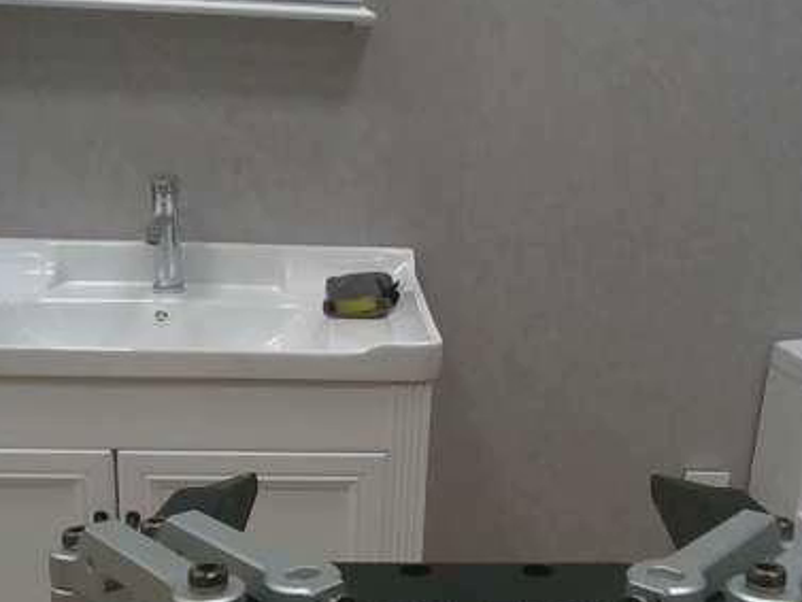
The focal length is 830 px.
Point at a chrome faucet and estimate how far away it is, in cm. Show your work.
Pixel: (162, 230)
Endpoints: (159, 175), (167, 291)
Span in the image = √((167 - 159)² + (291 - 175)²) = 116 px
Real span ≈ 18.9 cm
Distance = focal length · real span / span in the image = 830 · 18.9 / 116 = 135.2 cm
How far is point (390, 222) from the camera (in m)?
1.43
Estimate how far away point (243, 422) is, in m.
1.01
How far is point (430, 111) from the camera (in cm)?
139.5
